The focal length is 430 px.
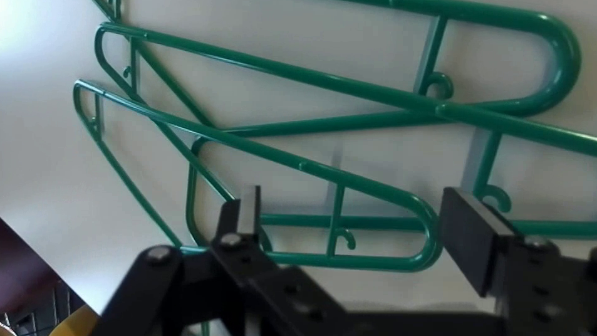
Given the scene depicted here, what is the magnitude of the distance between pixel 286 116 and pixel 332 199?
6.4 cm

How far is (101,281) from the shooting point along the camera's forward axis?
527mm

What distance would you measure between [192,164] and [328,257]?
13.8 centimetres

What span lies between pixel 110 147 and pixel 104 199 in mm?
69

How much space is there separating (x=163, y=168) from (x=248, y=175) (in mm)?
109

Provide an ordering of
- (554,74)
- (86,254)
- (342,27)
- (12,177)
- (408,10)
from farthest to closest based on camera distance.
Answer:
(12,177)
(86,254)
(342,27)
(408,10)
(554,74)

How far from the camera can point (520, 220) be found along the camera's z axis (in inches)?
8.62

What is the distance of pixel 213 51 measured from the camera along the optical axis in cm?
30.5

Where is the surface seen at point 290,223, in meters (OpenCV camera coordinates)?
(-0.006, 0.039, 0.302)

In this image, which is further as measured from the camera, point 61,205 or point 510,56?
point 61,205

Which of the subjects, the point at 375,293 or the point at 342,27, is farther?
the point at 375,293

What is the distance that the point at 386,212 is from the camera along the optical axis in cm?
26.5

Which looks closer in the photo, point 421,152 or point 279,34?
point 421,152

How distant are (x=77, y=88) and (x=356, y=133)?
33.1 centimetres

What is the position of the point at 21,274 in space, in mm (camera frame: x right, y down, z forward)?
(-552, 212, 822)

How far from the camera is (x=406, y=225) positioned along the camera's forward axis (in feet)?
0.831

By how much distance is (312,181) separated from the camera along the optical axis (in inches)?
11.55

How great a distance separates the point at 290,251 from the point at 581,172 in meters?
0.186

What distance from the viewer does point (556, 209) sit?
8.30 inches

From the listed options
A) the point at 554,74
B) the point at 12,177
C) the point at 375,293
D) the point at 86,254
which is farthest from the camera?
the point at 12,177

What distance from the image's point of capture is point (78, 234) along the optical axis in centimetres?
54.1

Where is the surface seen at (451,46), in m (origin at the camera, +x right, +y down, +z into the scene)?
(0.077, -0.062, 0.222)

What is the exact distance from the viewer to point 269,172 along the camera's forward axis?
0.315m
